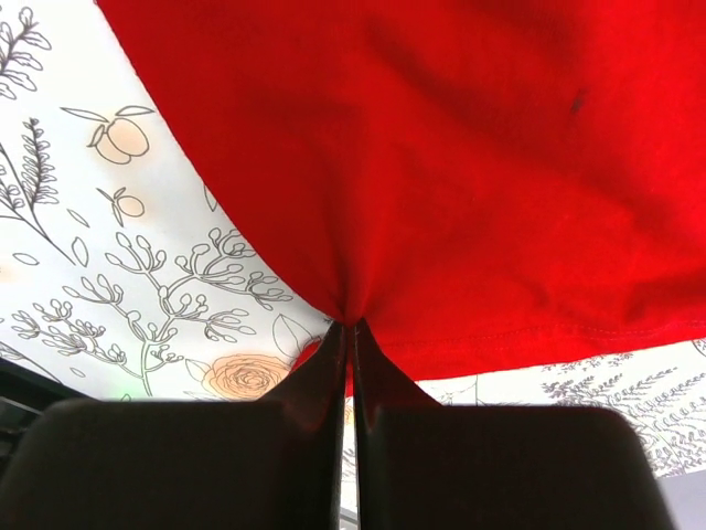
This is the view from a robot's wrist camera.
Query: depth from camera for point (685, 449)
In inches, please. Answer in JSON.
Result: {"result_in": 9.1}
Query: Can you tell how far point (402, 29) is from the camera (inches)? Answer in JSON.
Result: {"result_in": 3.3}
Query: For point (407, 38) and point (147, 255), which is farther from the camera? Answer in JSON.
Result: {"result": "point (147, 255)"}
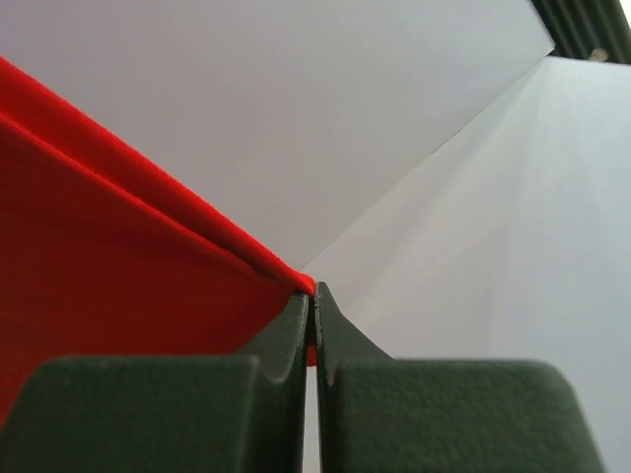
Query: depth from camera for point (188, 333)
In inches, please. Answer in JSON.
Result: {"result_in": 6.7}
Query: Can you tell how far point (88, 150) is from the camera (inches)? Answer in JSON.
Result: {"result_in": 5.1}
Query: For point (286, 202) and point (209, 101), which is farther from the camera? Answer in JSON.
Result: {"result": "point (286, 202)"}
